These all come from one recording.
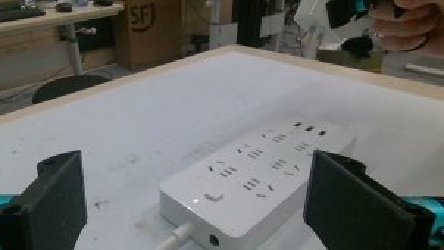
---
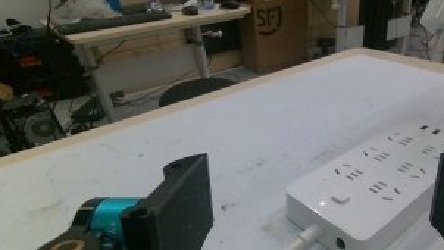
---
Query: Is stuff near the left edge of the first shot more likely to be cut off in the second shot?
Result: No
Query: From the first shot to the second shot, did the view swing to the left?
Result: Yes
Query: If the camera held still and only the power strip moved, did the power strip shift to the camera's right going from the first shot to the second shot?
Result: Yes
